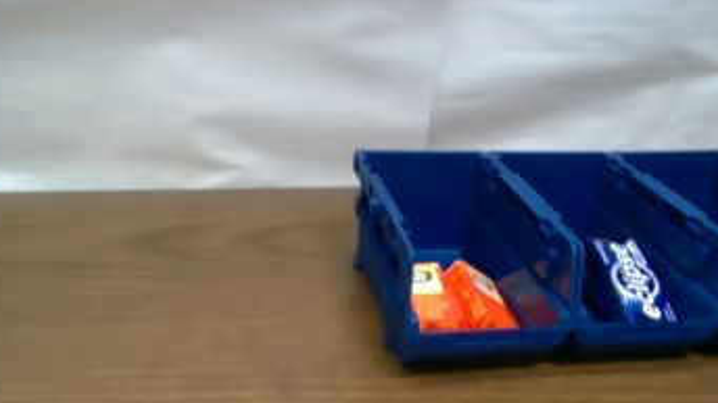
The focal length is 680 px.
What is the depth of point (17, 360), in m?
0.396
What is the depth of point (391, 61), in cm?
56.8
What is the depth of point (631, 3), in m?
0.572
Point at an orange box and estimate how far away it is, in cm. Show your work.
Pixel: (472, 287)
Edge pixels: (456, 261), (497, 329)
Size in the image = sqrt((497 - 456)^2 + (329 - 261)^2) = 79 px
Actual size ≈ 5.2 cm
Depth = focal length * actual size / size in the image = 680 * 5.2 / 79 = 44.8 cm
